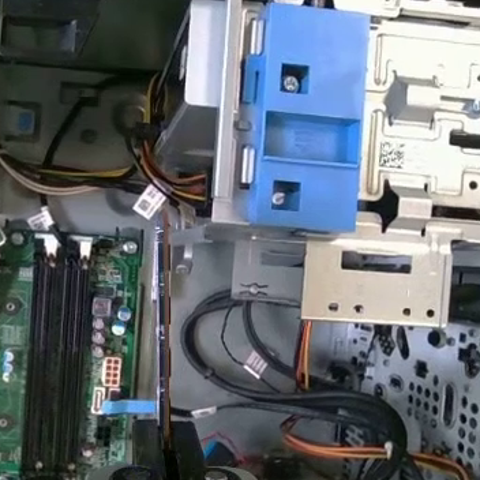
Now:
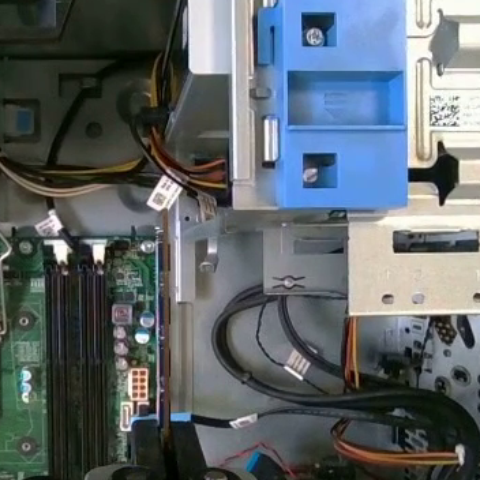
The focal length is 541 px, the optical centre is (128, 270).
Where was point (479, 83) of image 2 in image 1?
[421, 135]
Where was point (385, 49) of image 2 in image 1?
[347, 100]
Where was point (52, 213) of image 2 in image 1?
[45, 209]
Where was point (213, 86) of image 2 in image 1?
[203, 114]
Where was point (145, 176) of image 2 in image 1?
[132, 183]
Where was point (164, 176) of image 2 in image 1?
[150, 185]
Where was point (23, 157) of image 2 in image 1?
[23, 155]
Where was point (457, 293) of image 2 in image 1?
[390, 307]
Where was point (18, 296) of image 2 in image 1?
[7, 283]
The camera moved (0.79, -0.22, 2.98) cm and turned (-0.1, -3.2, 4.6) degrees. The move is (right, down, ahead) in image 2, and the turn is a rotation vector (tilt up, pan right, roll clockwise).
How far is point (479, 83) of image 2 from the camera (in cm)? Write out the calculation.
In image 1: (421, 135)
Lens distortion: too large to triangulate
Depth ≈ 17.5 cm
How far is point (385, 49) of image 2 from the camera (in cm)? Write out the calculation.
In image 1: (347, 100)
Lens distortion: small
Corrected for the turn = (347, 100) rotated by (0.1, 3.2, -4.6) degrees = (368, 76)
Disparity in y = 76 − 49 = 27 px
Pixels from centre = 76 − 270 = -194 px
Depth = (focal length × move down − pixels from centre × move ahead) / disparity = (541 × (-0.22) − (-194) × 2.98) / 27 = (-119.02 − (-578.12)) / 27 = 459.1 / 27 = 17.0 cm
